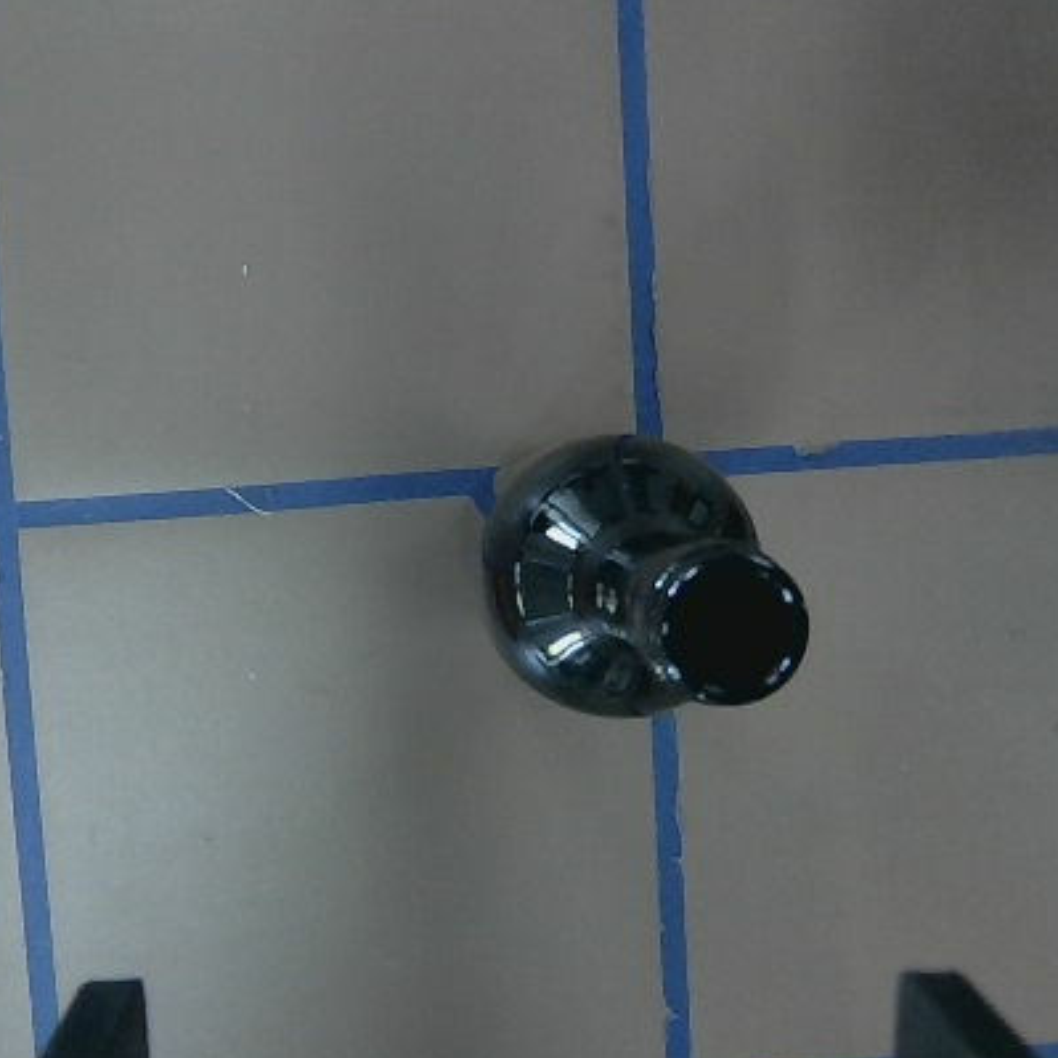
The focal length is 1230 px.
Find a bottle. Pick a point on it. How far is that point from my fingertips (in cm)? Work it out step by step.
Where the fingertips would meet: at (513, 1007), depth ≈ 16.0 cm
Bottle: at (637, 600), depth ≈ 22.9 cm
Ahead = object depth - fingertip depth = 22.9 - 16.0 = 6.9 cm
Right of the fingertips ≈ 2.8 cm
Down from the fingertips ≈ -5.1 cm
Total distance = √(ahead² + right² + down²) = √(6.9² + 2.8² + (-5.1)²) = 9.0 cm
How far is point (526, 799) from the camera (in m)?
0.471
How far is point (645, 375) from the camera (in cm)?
46.1
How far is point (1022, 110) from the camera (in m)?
0.458
